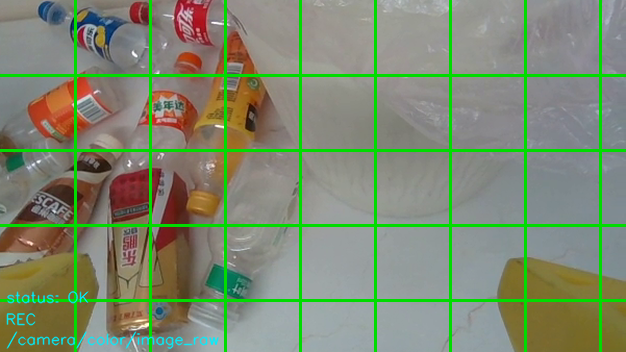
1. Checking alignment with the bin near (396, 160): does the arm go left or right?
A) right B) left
A
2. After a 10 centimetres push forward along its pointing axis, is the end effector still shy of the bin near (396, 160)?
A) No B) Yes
B
